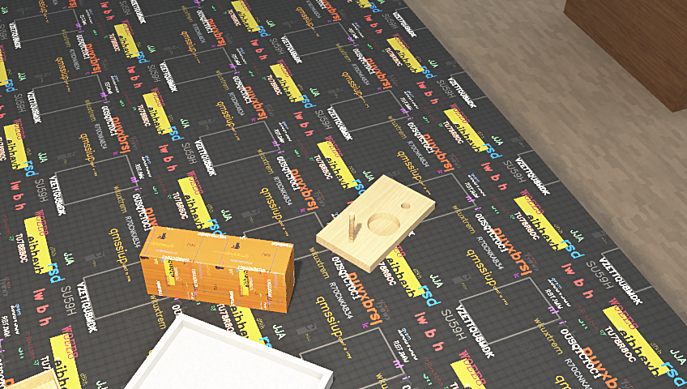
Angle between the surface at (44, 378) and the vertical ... 2 degrees
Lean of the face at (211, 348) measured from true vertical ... 90 degrees
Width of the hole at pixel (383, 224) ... 0.04 m
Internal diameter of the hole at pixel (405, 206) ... 0.01 m
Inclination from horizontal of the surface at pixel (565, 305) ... 0 degrees
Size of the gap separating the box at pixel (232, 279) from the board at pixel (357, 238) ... 0.06 m
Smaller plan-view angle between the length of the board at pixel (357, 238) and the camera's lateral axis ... 52 degrees
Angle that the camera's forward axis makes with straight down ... 46 degrees
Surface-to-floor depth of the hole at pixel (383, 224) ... 0.01 m
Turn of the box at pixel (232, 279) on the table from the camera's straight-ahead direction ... 82 degrees
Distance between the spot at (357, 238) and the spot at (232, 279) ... 0.15 m
